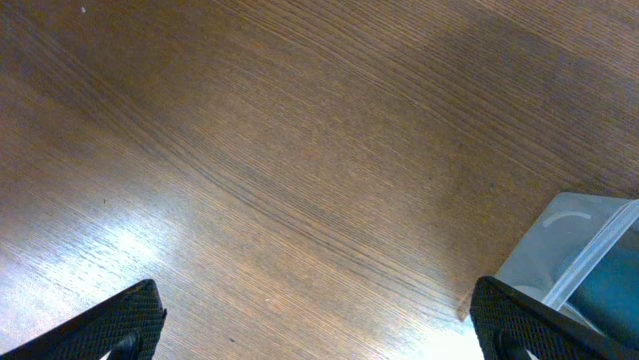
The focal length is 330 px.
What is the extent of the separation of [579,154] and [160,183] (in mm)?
411

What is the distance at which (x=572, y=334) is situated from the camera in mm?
61

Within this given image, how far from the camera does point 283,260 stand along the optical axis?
13.26 inches

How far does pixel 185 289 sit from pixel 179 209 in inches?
3.52

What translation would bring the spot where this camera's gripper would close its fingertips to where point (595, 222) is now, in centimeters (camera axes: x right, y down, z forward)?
(19.4, -0.5, 13.0)

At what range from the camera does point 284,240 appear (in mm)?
335

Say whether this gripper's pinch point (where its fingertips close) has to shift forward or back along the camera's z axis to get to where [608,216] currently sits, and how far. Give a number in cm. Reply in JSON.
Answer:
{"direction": "forward", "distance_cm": 12.0}

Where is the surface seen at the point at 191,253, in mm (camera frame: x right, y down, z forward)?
(-140, 79, 350)

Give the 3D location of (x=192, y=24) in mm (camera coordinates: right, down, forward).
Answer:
(-130, -158, 326)

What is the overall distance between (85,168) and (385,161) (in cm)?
32.8

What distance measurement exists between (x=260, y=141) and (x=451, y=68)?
19.5 centimetres

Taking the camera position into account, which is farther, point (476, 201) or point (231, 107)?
point (231, 107)

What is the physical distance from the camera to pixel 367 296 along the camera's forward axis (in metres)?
0.328

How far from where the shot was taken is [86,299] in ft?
1.229

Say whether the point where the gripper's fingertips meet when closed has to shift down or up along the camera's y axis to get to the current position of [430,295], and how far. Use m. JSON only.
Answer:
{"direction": "down", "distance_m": 0.080}

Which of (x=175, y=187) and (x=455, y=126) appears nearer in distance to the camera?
(x=455, y=126)

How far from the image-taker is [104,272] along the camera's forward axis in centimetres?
36.8

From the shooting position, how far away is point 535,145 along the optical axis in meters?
0.293

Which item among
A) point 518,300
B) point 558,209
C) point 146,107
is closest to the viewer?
point 518,300

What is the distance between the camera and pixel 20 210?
375 mm

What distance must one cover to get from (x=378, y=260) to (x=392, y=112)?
5.72 inches

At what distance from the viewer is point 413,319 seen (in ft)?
1.064

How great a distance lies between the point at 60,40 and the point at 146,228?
0.223 metres

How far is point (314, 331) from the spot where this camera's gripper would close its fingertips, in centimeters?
27.5

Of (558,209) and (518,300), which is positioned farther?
(558,209)

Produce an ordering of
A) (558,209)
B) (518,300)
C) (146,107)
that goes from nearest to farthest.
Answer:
(518,300)
(558,209)
(146,107)

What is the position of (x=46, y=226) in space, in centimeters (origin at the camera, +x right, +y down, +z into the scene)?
(-31.8, 5.3, 37.2)
